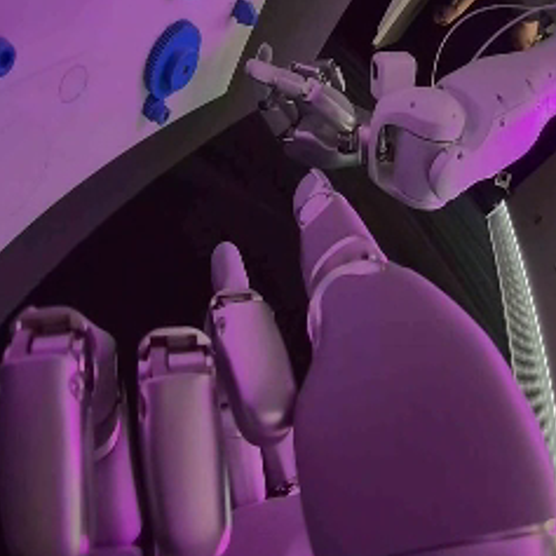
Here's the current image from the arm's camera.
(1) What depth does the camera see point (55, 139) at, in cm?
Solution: 20 centimetres
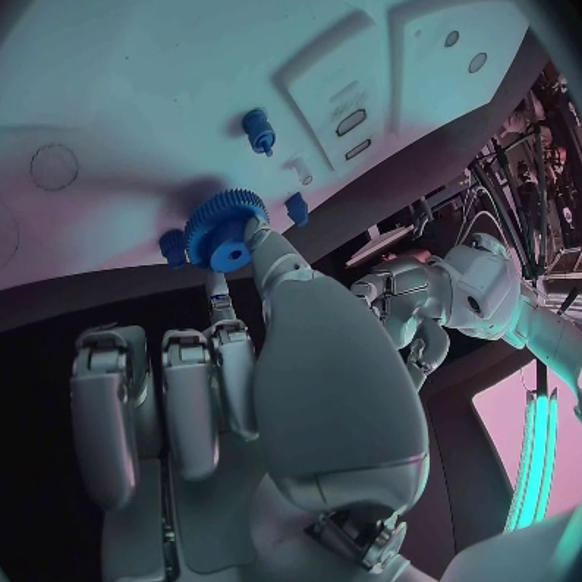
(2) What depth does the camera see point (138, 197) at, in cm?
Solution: 9 centimetres
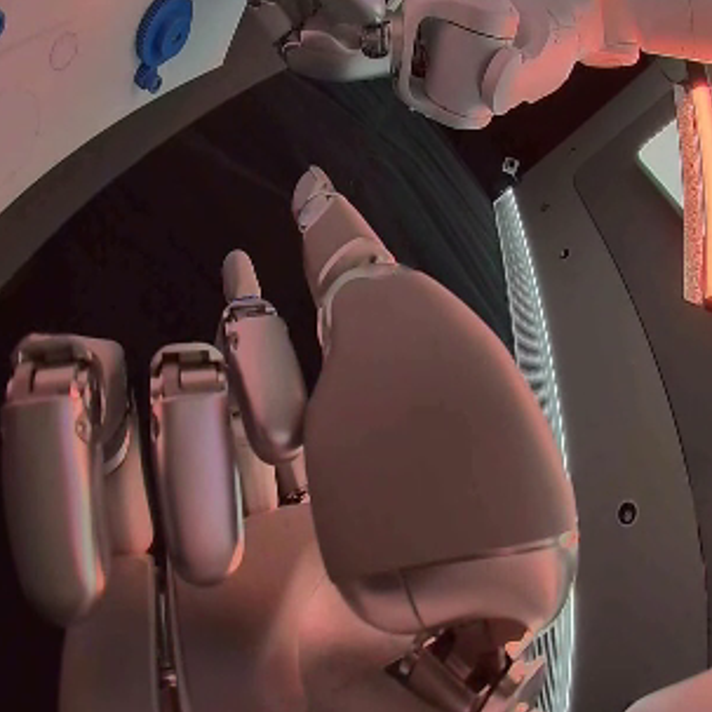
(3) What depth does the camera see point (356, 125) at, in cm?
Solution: 138 centimetres
